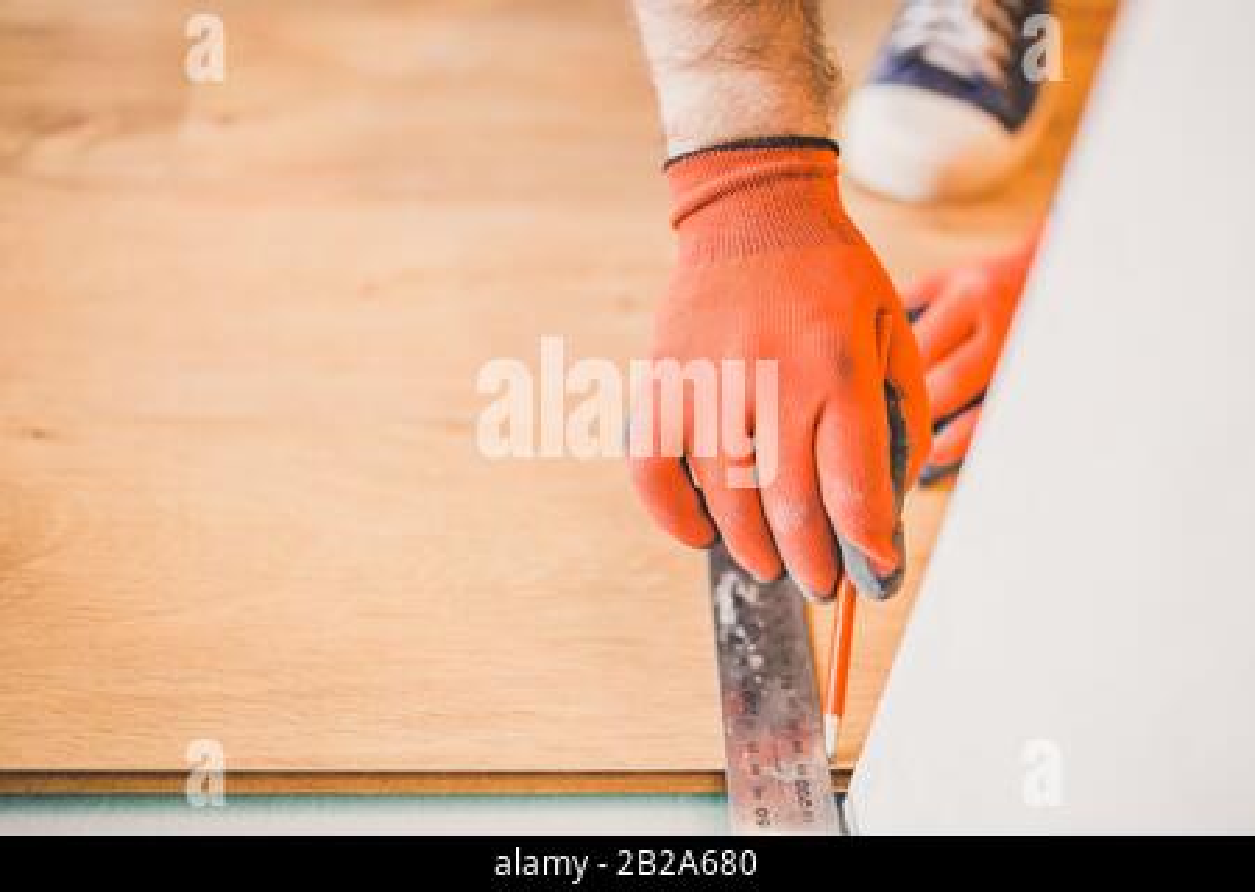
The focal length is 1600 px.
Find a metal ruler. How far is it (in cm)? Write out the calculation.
Location: (768, 706)
Opposite edges: (720, 544), (790, 832)
Size in the image = √((790 − 720)² + (832 − 544)²) = 296 px
Physical size ≈ 12.1 cm
Depth = focal length × physical size / size in the image = 1600 × 12.1 / 296 = 65.4 cm
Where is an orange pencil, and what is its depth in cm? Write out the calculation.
Location: (846, 623)
Opposite edges: (829, 756), (885, 316)
Size in the image = √((885 − 829)² + (756 − 316)²) = 444 px
Physical size ≈ 18.2 cm
Depth = focal length × physical size / size in the image = 1600 × 18.2 / 444 = 65.6 cm
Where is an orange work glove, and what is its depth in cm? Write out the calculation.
Location: (821, 360)
Opposite edges: (754, 143), (815, 595)
Size in the image = √((815 − 754)² + (595 − 143)²) = 456 px
Physical size ≈ 17.7 cm
Depth = focal length × physical size / size in the image = 1600 × 17.7 / 456 = 62.1 cm
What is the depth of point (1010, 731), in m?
0.533
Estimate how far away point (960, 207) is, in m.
0.851
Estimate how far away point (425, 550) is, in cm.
70.5
